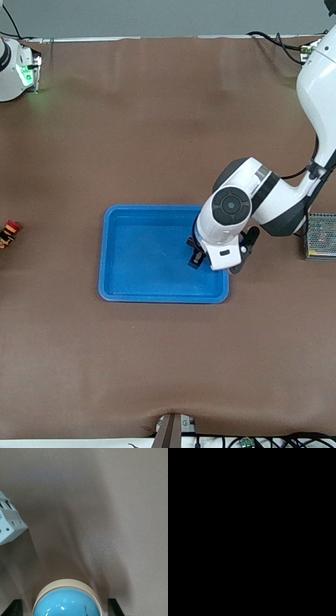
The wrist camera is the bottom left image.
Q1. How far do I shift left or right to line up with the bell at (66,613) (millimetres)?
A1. For the bell at (66,613): 4 mm right.

